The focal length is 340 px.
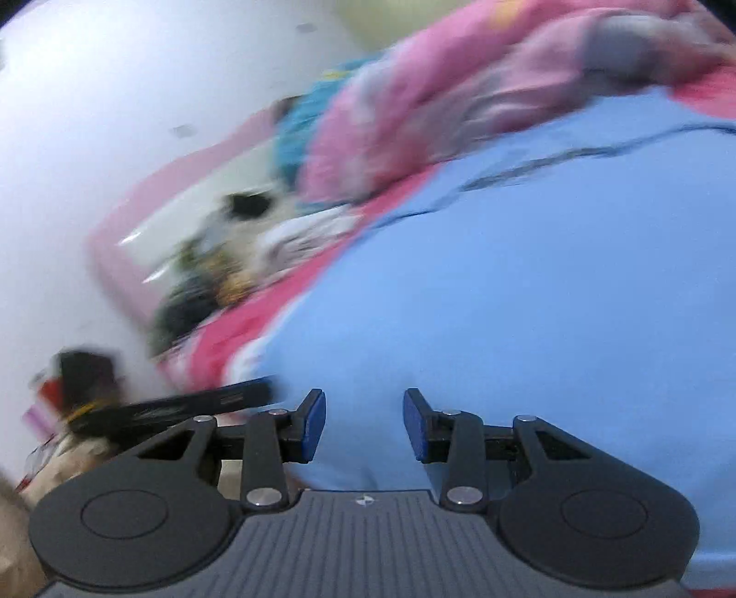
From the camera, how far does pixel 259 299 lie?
1.905ft

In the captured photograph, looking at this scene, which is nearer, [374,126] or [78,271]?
[374,126]

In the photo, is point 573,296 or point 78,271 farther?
point 78,271

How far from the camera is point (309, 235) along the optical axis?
24.34 inches

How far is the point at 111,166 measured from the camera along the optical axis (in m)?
1.020

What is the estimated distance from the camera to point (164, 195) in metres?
1.145

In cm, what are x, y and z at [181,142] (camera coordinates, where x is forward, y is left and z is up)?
(121.0, 80.7, 75.7)

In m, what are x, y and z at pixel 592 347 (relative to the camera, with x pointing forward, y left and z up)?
(0.125, -0.097, -0.014)

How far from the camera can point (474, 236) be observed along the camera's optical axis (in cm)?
27.7

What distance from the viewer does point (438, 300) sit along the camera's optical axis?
0.763 ft

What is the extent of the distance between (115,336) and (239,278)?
74.6 cm

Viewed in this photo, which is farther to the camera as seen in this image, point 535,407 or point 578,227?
point 578,227

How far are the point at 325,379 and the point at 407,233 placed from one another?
214 millimetres

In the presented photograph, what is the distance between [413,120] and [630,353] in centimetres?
62.5

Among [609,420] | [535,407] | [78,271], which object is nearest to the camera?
[609,420]

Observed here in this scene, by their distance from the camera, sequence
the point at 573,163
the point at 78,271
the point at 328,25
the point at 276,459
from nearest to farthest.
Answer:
the point at 276,459, the point at 573,163, the point at 78,271, the point at 328,25

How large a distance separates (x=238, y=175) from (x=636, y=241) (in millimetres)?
1468

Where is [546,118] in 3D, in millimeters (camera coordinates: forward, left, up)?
(458, -307, 336)

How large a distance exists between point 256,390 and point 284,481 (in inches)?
7.32

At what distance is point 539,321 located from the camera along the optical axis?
157mm

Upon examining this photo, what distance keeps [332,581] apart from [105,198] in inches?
59.02

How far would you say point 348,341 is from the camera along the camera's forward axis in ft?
0.889

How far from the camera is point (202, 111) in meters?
1.264
